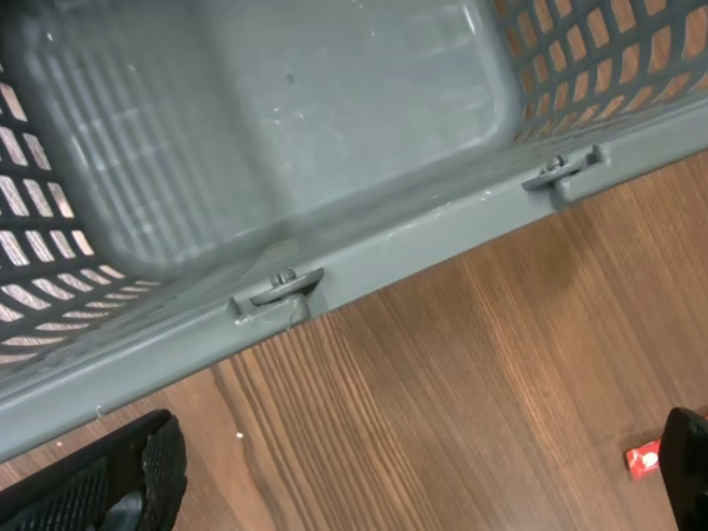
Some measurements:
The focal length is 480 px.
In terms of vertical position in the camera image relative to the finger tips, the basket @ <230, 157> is further up.
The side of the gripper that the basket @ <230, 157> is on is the left.
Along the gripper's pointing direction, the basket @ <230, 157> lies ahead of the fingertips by 31.0 centimetres.
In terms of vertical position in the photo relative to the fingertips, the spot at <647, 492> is further down.
